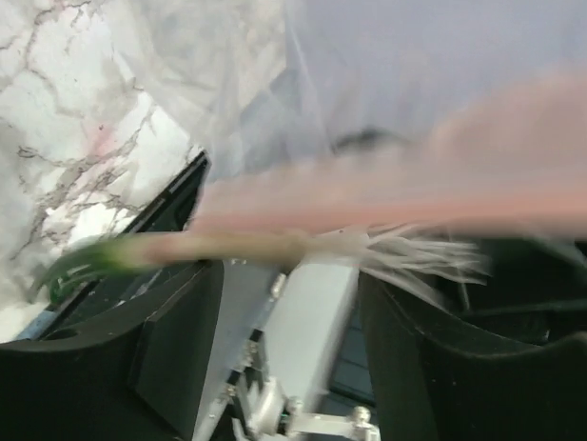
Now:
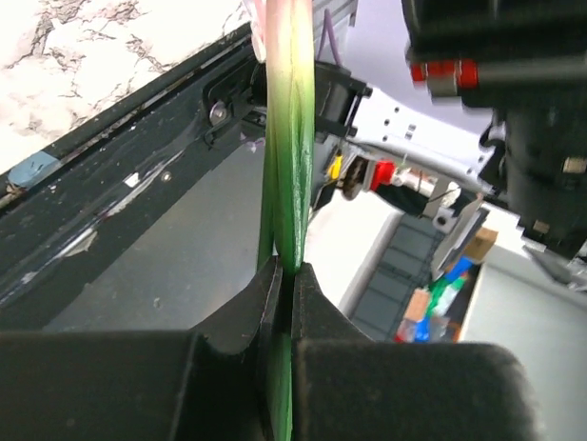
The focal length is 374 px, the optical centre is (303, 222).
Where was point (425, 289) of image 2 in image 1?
hidden
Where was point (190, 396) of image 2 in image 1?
on the gripper
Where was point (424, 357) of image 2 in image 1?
on the gripper
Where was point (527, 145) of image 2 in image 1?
moved
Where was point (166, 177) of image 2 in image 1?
hidden
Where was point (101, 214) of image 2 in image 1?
hidden
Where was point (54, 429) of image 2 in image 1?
on the gripper
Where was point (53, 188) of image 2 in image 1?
hidden
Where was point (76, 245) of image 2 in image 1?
hidden
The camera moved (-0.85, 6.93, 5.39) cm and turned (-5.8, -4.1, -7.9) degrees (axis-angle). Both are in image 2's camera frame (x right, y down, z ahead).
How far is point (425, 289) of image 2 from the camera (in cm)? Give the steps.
In image 1: hidden, so can't triangulate
Depth by eye: about 248.3 cm
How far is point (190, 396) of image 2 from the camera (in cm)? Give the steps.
In image 1: it moves with the camera, so can't triangulate
Depth by eye: about 3.7 cm
